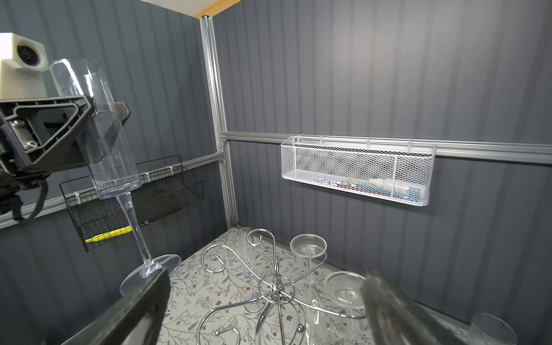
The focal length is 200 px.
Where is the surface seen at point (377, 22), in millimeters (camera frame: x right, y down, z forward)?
(257, -358, 511)

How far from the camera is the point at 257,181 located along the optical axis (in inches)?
37.15

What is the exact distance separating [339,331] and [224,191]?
73.4 centimetres

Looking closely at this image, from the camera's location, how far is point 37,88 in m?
0.212

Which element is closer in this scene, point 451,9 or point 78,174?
point 451,9

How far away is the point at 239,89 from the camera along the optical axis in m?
0.854

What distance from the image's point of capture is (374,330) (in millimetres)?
89

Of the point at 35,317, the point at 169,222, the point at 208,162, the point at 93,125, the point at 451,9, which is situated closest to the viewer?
the point at 93,125

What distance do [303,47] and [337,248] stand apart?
2.238 ft

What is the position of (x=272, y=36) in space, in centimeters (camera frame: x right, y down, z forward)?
(-1.5, -45.0, 69.2)

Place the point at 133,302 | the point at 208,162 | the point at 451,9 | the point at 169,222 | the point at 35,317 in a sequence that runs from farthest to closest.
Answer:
the point at 208,162, the point at 169,222, the point at 35,317, the point at 451,9, the point at 133,302

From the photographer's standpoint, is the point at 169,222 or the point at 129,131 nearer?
the point at 129,131

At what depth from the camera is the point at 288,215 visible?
2.899 feet

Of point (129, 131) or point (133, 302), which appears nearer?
point (133, 302)

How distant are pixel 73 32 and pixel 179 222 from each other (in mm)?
689

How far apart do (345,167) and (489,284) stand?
443mm

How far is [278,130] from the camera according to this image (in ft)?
2.592

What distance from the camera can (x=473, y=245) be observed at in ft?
1.749

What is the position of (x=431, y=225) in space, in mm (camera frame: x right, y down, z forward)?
(426, 135, 574)

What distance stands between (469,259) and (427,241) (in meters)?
0.089

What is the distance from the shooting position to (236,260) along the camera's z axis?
2.751 feet

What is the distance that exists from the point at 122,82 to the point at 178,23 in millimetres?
325

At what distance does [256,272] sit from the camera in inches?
30.51
